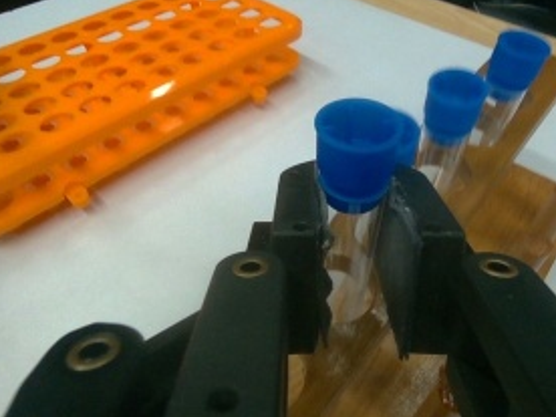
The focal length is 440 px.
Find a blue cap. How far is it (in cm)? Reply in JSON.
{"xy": [357, 123], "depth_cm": 8.0}
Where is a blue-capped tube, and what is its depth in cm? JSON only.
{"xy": [520, 51], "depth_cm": 13.5}
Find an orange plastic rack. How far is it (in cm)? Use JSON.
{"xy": [75, 99], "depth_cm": 24.9}
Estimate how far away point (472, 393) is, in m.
0.067
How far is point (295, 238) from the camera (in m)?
0.075
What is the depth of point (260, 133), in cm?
30.0
